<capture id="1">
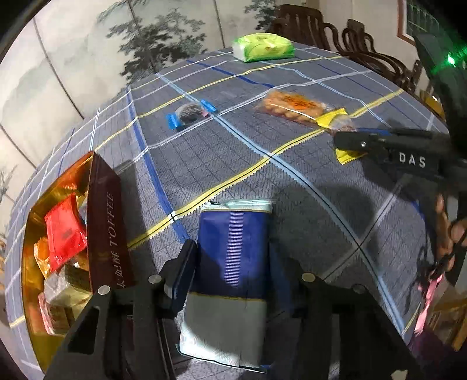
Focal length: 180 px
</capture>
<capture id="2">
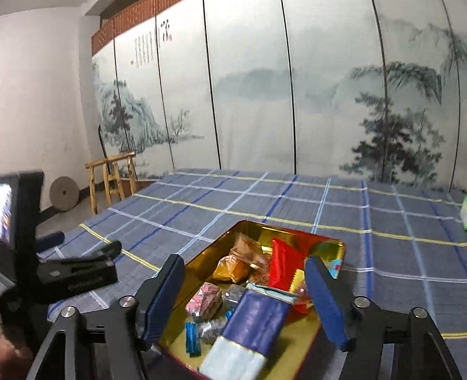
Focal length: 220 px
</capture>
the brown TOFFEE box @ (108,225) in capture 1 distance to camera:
12.4 centimeters.
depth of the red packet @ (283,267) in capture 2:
25.7 centimeters.
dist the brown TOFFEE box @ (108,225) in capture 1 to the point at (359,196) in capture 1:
21.8 centimeters.
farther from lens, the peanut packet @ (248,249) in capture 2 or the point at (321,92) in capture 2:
The point at (321,92) in capture 2.
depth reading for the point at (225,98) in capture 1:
23.9 centimeters.
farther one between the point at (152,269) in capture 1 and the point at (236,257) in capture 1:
The point at (152,269) in capture 1.
